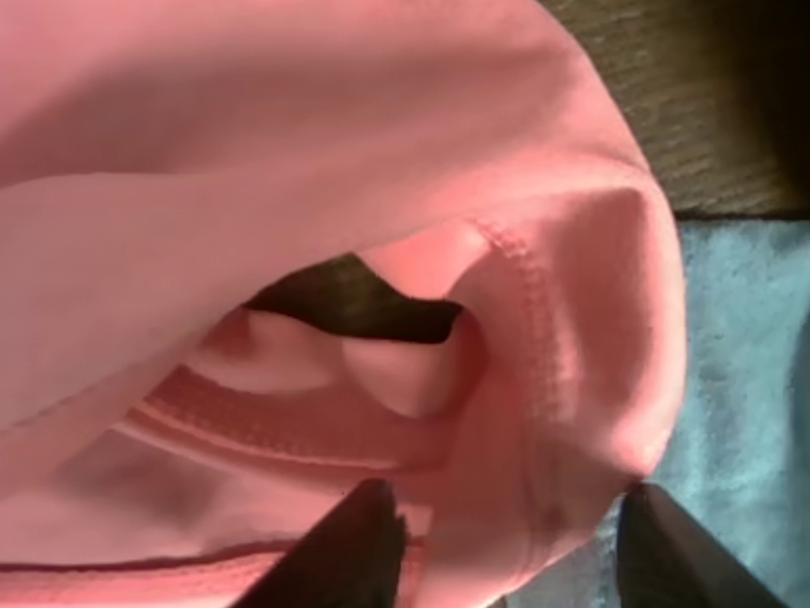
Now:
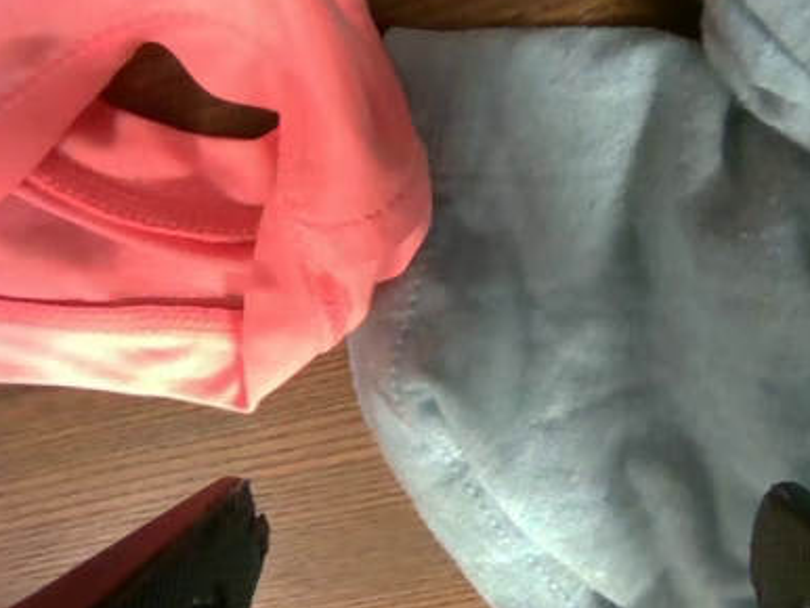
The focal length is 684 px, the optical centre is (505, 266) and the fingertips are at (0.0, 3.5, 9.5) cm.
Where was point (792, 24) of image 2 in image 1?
out of view
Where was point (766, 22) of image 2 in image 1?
out of view
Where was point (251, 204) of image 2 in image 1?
[417, 417]
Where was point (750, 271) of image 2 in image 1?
out of view
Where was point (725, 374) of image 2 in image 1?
out of view
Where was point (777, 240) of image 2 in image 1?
out of view
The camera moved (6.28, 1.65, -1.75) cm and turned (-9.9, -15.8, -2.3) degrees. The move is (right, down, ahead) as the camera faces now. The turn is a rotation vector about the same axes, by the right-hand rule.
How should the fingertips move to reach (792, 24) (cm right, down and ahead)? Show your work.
Match in image 1: out of view, so can't triangulate
Depth by eye ≈ 7.9 cm
Right of the camera = (x − centre x) × depth / focal length = (792 − 505) × 7.9 / 684 = 3.3 cm
Down from the camera = (y − centre y) × depth / focal length = (24 − 266) × 7.9 / 684 = -2.8 cm
From the fingertips = (right, down, depth) − fingertips = (3.3, -2.8, 7.9) − (0.0, 3.5, 9.5) = (3.3, -6.3, -1.6) cm
Would closing now pinch that exact spot? no
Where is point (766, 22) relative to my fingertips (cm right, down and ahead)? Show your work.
Match in image 1: out of view, so can't triangulate
Depth by eye ≈ 8.1 cm
Right of the camera = (x − centre x) × depth / focal length = (766 − 505) × 8.1 / 684 = 3.1 cm
Down from the camera = (y − centre y) × depth / focal length = (22 − 266) × 8.1 / 684 = -2.9 cm
From the fingertips = (right, down, depth) − fingertips = (3.1, -2.9, 8.1) − (0.0, 3.5, 9.5) = (3.1, -6.4, -1.4) cm
Would closing now pinch that exact spot? no
